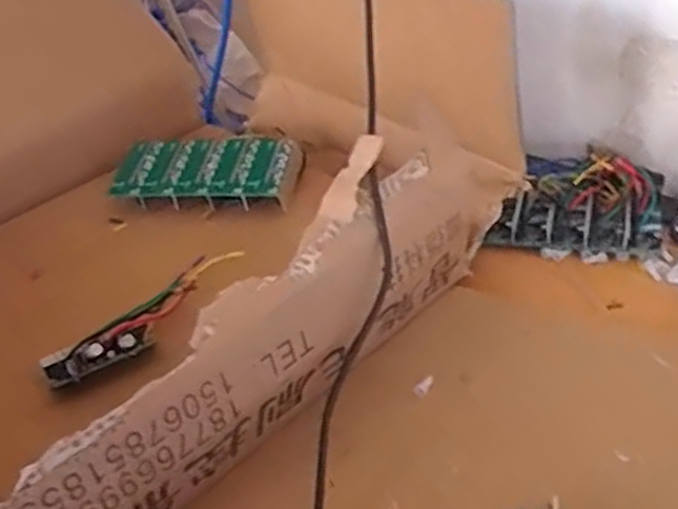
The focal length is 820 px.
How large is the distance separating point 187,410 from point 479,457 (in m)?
0.202

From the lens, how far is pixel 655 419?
0.561m

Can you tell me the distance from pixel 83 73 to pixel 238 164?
0.651 ft

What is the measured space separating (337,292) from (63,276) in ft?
0.928

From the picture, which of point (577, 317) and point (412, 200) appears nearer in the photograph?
point (412, 200)

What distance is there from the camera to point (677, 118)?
2.518ft

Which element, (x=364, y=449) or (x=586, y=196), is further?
(x=586, y=196)

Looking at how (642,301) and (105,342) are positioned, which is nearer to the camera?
(105,342)

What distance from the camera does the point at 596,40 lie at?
2.537 ft

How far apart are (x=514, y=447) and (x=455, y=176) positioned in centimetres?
20.3

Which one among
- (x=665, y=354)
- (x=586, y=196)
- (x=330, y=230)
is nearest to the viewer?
(x=330, y=230)

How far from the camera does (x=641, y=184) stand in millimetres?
767

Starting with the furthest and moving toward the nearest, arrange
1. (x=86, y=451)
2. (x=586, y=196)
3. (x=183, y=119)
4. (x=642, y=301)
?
(x=183, y=119) > (x=586, y=196) > (x=642, y=301) > (x=86, y=451)

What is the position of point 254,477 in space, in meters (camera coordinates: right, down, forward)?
(-0.059, 0.156, 0.572)

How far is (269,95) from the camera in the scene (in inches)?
35.33

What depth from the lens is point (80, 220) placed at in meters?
0.739

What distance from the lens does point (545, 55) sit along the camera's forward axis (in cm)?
80.2

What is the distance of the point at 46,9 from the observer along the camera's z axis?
745 mm

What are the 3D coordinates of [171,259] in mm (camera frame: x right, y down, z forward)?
(-148, 4, 728)

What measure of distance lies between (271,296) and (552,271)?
0.311 metres

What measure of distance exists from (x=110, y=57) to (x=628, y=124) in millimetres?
514

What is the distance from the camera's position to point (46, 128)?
833mm

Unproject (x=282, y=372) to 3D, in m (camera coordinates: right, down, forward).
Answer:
(-0.037, 0.077, 0.535)
